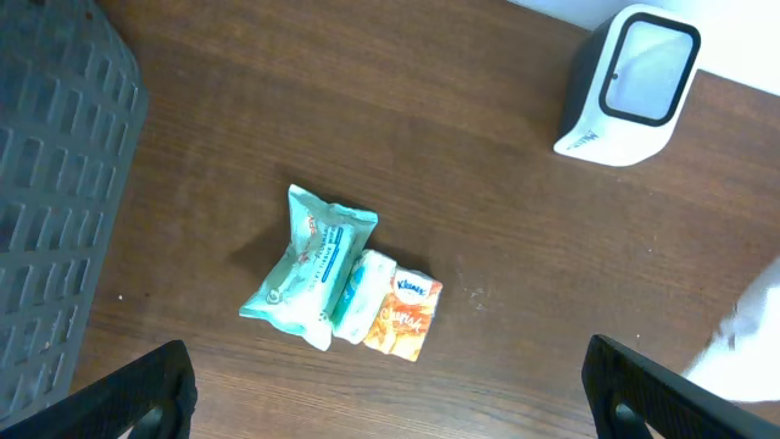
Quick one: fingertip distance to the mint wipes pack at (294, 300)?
About 239 mm.
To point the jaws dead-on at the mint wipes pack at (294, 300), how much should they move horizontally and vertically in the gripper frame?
Left 78 mm, down 127 mm.
